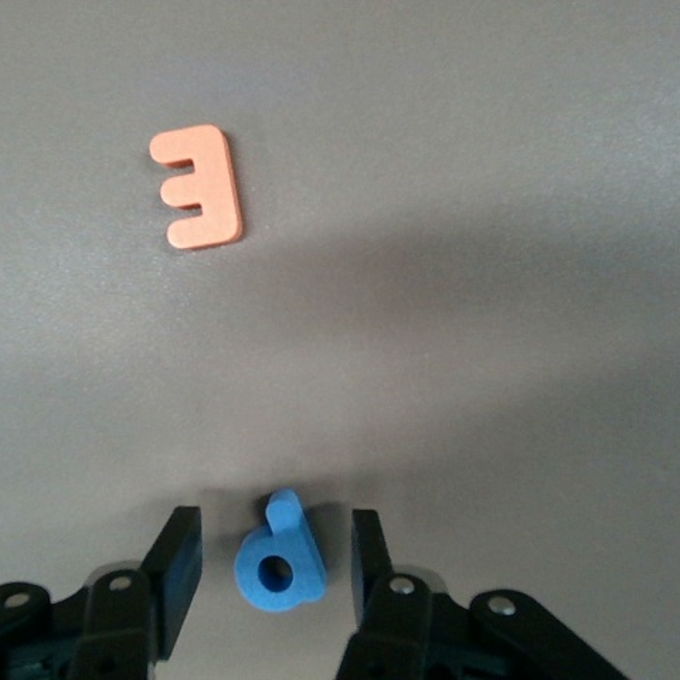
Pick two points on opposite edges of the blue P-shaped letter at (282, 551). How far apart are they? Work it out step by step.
Physical size ≈ 2.5 cm
Endpoints: (236, 569), (314, 539)
Size in pixels = √((314 - 236)² + (569 - 539)²) = 84 px
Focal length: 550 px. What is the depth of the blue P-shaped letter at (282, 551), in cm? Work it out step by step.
Depth = focal length · physical size / size in pixels = 550 · 2.5 / 84 = 16.4 cm
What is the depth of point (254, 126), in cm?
15.4
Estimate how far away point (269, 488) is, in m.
0.169
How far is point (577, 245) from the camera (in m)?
0.154
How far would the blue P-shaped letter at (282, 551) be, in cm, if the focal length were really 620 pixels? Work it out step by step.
Depth = focal length · physical size / size in pixels = 620 · 2.5 / 84 = 18.5 cm
